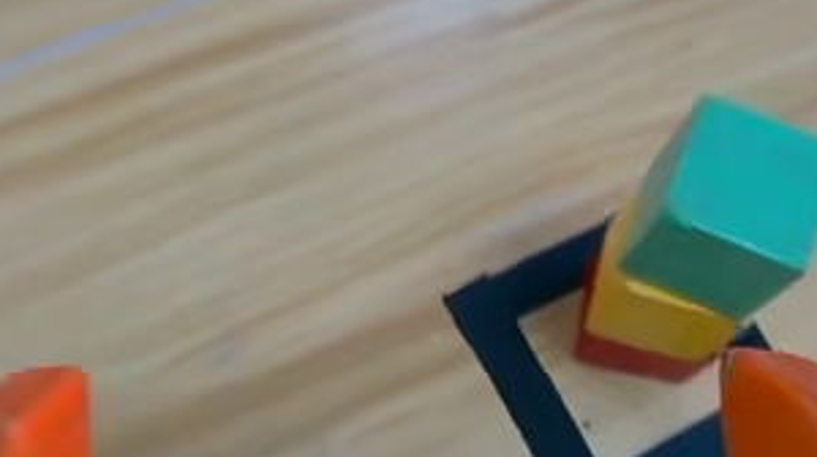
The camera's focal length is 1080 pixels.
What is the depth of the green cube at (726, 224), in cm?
29.8
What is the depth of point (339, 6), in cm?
42.8
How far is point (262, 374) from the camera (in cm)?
37.9
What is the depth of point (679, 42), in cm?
43.4
